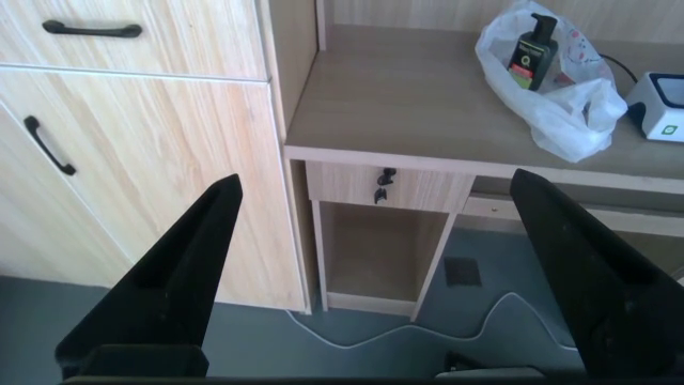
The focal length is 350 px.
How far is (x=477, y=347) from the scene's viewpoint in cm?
101.8

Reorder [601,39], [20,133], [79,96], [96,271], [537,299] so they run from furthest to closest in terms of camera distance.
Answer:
[537,299] → [96,271] → [601,39] → [20,133] → [79,96]

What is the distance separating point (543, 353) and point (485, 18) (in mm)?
917

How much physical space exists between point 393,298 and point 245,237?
0.473m

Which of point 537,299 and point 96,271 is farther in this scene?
point 537,299

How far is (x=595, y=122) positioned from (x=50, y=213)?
1080mm

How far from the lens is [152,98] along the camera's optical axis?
1.711ft

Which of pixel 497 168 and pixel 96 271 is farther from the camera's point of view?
pixel 96 271

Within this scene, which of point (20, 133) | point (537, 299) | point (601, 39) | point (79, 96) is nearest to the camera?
point (79, 96)

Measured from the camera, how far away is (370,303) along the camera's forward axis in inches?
40.63

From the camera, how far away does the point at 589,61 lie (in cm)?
63.0

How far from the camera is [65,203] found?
0.753 m

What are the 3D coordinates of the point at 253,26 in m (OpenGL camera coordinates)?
(-0.109, 0.214, -0.429)

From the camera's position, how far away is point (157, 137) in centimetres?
57.8

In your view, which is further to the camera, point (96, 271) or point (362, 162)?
point (96, 271)

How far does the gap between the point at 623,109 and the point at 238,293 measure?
3.018 feet

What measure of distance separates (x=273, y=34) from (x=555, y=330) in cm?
111.4

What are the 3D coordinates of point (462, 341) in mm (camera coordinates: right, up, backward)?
(351, -414, -1027)

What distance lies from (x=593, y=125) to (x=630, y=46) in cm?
47.0

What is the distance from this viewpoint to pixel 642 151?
57.7cm

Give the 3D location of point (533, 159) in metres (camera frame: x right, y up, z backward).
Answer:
(0.305, 0.064, -0.557)

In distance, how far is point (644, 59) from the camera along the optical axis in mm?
762

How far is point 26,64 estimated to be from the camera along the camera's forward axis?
50.3cm
